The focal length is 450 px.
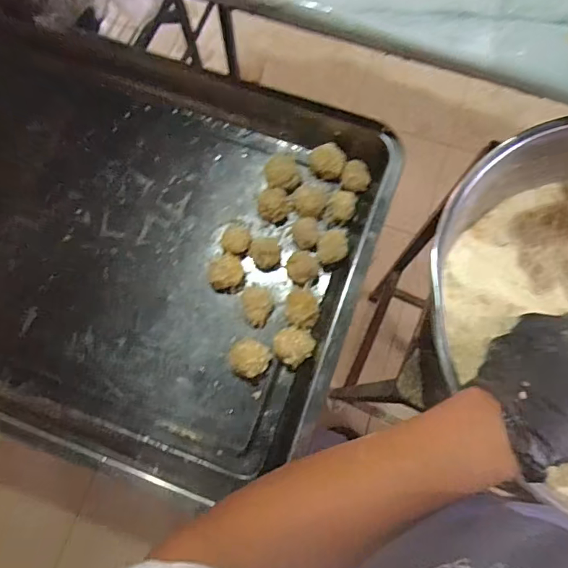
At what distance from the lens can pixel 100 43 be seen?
0.506 meters

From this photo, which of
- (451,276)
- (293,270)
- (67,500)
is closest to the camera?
(451,276)

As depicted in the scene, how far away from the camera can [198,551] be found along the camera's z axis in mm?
257

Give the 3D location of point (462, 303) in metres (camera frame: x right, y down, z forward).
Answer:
(0.149, 0.016, 0.379)

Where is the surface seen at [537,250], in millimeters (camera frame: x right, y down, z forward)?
(230, -30, 411)

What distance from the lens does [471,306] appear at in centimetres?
37.7

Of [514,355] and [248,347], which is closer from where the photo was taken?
[514,355]

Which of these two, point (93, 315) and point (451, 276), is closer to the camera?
point (451, 276)

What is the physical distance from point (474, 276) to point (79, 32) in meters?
0.483

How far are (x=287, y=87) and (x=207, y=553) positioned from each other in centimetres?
137.8

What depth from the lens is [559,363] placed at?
0.298 metres

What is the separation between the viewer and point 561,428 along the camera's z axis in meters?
0.273

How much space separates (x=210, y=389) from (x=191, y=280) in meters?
0.112

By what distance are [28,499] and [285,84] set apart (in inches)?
54.76

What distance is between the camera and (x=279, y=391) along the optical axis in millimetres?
428

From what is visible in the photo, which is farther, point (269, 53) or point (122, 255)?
point (269, 53)

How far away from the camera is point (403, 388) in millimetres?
431

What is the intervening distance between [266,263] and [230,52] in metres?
0.965

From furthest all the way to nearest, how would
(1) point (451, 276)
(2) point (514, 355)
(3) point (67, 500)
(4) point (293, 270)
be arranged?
1. (3) point (67, 500)
2. (4) point (293, 270)
3. (1) point (451, 276)
4. (2) point (514, 355)

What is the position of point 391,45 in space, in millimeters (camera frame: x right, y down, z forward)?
(87, -193, 365)

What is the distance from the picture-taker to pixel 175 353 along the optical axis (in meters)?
0.445

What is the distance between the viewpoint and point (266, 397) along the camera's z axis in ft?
1.404

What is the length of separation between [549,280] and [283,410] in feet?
0.866
